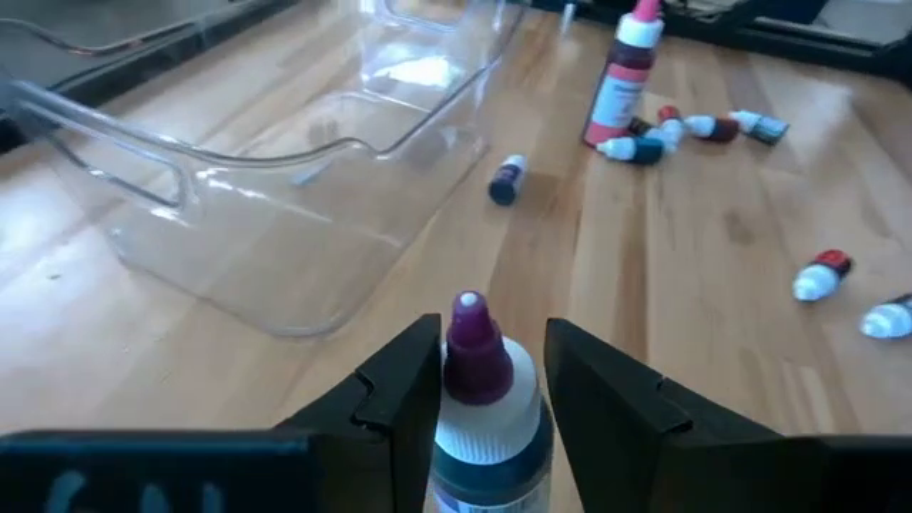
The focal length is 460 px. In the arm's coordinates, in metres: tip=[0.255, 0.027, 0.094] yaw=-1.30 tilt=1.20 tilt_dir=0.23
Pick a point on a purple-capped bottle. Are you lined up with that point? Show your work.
Purple-capped bottle: at (495, 428)
Going straight down, the gripper lands at: (459, 499)
Offset right in the image ≈ -0.003 m
Offset up in the image ≈ -0.021 m, ignoring height (the point only appears above the landing spot because of the viewpoint)
Image right, in the arm's axes = (cos(yaw), sin(yaw)) = (cos(-1.30), sin(-1.30)) = (0.267, -0.964)
Image up, in the arm's axes = (-sin(yaw), cos(yaw)) = (0.964, 0.267)
Move = offset right × image right + offset up × image up = -0.003 × (0.267, -0.964) + (-0.021) × (0.964, 0.267) = (-0.021, -0.003) m
Target = tip + move = (0.255, 0.027) + (-0.021, -0.003) = (0.234, 0.024) m
Length of the move = √((-0.021)² + (-0.003)²) = 0.021 m
Lined up (within 0.02 m)? 0.021 ≥ 0.02, so no
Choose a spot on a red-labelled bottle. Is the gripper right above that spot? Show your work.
Red-labelled bottle: at (631, 56)
Going straight down, the gripper lands at: (459, 499)
Offset right in the image ≈ 0.108 m
Offset up in the image ≈ 0.259 m
Image right, in the arm's axes = (cos(yaw), sin(yaw)) = (cos(-1.30), sin(-1.30)) = (0.267, -0.964)
Image up, in the arm's axes = (-sin(yaw), cos(yaw)) = (0.964, 0.267)
Move = offset right × image right + offset up × image up = 0.108 × (0.267, -0.964) + 0.259 × (0.964, 0.267) = (0.279, -0.035) m
Target = tip + move = (0.255, 0.027) + (0.279, -0.035) = (0.534, -0.008) m
Length of the move = √(0.279² + (-0.035)²) = 0.281 m
Lined up (within 0.02 m)? 0.281 ≥ 0.02, so no
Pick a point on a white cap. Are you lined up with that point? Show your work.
White cap: at (815, 284)
Going straight down, the gripper lands at: (459, 499)
Offset right in the image ≈ 0.194 m
Offset up in the image ≈ 0.112 m
Image right, in the arm's axes = (cos(yaw), sin(yaw)) = (cos(-1.30), sin(-1.30)) = (0.267, -0.964)
Image up, in the arm's axes = (-sin(yaw), cos(yaw)) = (0.964, 0.267)
Move = offset right × image right + offset up × image up = 0.194 × (0.267, -0.964) + 0.112 × (0.964, 0.267) = (0.160, -0.157) m
Target = tip + move = (0.255, 0.027) + (0.160, -0.157) = (0.415, -0.130) m
Length of the move = √(0.160² + (-0.157)²) = 0.224 m
Lined up (within 0.02 m)? 0.224 ≥ 0.02, so no
